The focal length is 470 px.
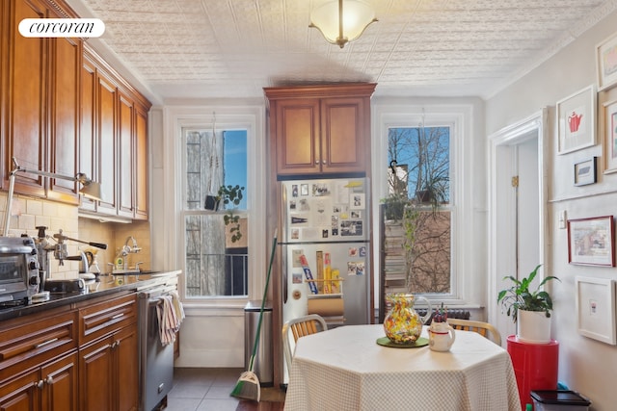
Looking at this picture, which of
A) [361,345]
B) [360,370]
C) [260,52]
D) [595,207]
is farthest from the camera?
[260,52]

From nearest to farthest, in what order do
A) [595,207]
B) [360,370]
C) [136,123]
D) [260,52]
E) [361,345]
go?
[360,370], [361,345], [595,207], [260,52], [136,123]

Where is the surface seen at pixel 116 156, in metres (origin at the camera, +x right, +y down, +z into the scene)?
(-1.49, -0.38, 3.62)

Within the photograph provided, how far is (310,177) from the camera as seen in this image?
399cm

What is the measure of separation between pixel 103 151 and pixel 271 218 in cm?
164

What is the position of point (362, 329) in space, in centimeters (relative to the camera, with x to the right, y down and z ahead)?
(30, 69, 259)

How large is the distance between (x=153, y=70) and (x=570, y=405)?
12.3ft

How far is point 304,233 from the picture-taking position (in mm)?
3768

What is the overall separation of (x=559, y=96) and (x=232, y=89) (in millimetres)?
2662

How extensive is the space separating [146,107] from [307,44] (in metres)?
1.92

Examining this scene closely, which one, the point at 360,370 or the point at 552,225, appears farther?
the point at 552,225

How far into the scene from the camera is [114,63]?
347 cm

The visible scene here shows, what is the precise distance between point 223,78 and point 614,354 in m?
3.39

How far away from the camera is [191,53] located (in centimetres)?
342

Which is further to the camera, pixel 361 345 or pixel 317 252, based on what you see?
pixel 317 252

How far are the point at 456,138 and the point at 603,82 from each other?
1898 millimetres

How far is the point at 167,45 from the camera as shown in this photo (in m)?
3.27

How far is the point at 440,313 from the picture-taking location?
7.18ft

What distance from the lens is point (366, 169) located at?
3.94 meters

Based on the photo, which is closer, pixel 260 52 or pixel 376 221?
pixel 260 52

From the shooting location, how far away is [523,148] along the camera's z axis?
417 centimetres

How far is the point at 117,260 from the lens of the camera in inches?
166

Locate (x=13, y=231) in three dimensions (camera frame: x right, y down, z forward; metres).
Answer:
(-1.54, 0.14, 2.45)
